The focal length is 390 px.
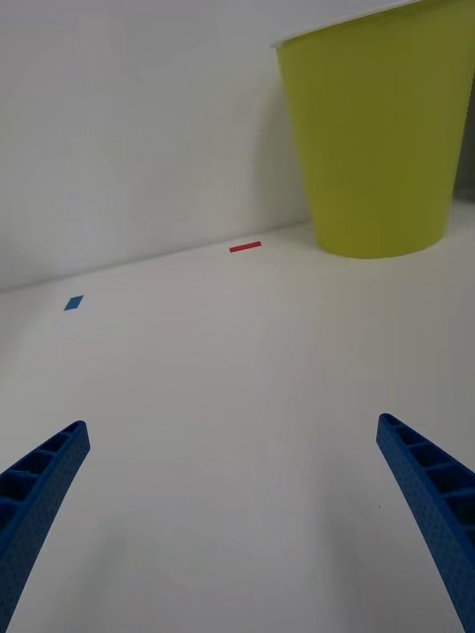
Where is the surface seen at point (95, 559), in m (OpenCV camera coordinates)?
(-0.075, 0.128, 0.205)

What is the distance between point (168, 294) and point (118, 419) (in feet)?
0.69

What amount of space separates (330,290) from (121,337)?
22.6 centimetres

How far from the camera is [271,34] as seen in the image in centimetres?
46.7

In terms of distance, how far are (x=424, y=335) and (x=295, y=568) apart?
207mm

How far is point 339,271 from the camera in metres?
0.44

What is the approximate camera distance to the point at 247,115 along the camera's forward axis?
0.51 meters

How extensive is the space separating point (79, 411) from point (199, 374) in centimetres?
10.3

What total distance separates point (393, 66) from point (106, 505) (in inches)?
15.82

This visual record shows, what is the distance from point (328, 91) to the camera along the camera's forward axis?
35.9 cm

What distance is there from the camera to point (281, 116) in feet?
1.69

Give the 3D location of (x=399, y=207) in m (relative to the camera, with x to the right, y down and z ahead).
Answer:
(0.172, -0.117, 0.408)

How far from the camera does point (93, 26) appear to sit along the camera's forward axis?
1.459ft

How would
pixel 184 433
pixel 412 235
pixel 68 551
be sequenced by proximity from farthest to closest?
1. pixel 412 235
2. pixel 184 433
3. pixel 68 551

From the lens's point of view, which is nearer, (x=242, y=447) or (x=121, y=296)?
(x=242, y=447)

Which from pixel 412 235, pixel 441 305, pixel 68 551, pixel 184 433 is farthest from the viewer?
pixel 412 235

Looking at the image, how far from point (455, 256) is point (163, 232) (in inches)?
15.34

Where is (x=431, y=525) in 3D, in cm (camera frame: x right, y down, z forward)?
(5.3, 5.6, 10.4)

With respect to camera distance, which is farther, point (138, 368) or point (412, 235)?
point (412, 235)

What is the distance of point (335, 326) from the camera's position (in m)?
0.35

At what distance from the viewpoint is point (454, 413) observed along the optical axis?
238mm

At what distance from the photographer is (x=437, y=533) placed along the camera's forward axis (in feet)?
0.33

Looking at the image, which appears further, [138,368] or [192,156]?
[192,156]
